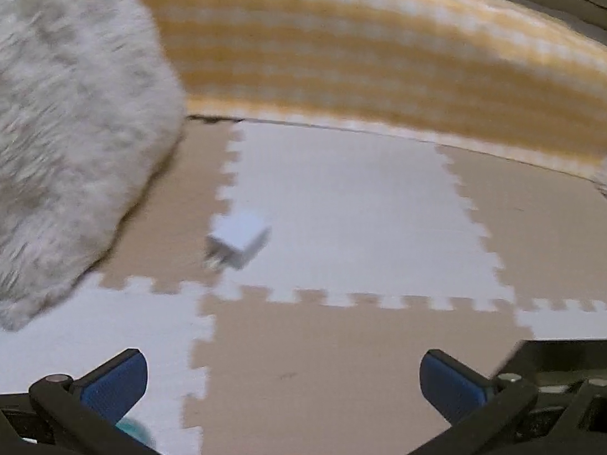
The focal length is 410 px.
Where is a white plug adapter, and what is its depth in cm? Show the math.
Pixel: (238, 240)
Endpoints: (223, 263), (250, 210)
Span in the image = sqrt((250 - 223)^2 + (263 - 210)^2) = 59 px
Physical span ≈ 5.5 cm
Depth = focal length * physical span / span in the image = 410 * 5.5 / 59 = 38.2 cm
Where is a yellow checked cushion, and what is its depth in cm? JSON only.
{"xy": [368, 35], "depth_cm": 43.3}
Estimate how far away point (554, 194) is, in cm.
51.5
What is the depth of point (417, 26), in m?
0.413
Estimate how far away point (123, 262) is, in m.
0.346
